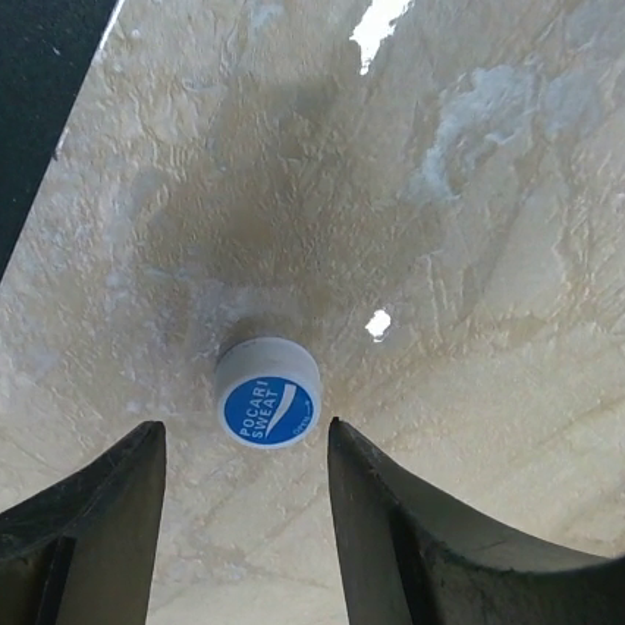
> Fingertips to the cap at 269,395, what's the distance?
0.011 metres
